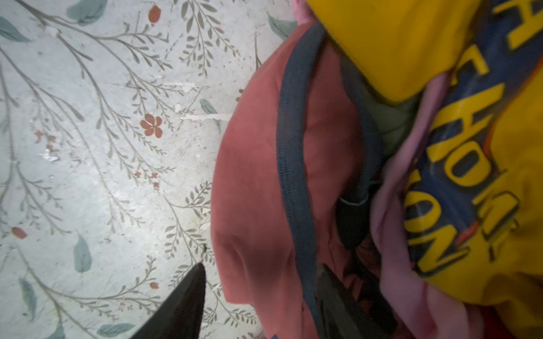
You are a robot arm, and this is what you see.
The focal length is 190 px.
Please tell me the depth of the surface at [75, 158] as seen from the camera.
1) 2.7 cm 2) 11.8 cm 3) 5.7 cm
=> 2)
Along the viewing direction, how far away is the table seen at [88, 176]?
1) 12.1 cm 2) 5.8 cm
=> 1)
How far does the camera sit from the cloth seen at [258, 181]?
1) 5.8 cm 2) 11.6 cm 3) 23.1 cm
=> 2)
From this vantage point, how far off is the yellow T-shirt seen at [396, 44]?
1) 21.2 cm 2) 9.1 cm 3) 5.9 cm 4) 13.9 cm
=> 2)
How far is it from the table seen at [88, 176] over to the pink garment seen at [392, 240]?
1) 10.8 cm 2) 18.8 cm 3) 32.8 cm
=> 2)
